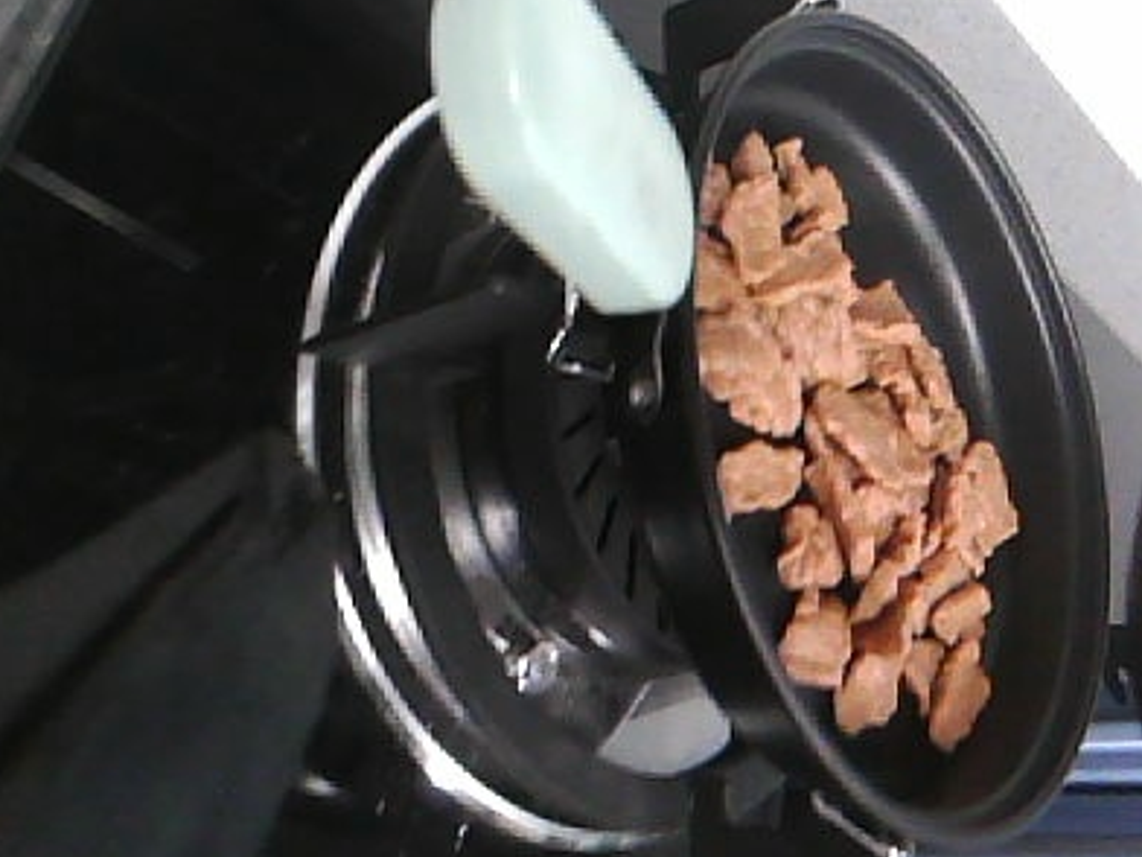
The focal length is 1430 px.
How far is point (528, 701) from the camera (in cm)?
28.5
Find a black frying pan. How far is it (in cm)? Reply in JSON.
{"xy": [942, 228], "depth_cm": 35.9}
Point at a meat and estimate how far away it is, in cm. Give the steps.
Location: (814, 558)
Edge pixels: (811, 505), (811, 587)
Apparent size = 587 - 505 = 82 px
Actual size ≈ 1.6 cm
Distance from the camera = focal length × actual size / apparent size = 1430 × 1.6 / 82 = 27.9 cm
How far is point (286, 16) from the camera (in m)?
0.294
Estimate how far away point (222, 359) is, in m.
0.263
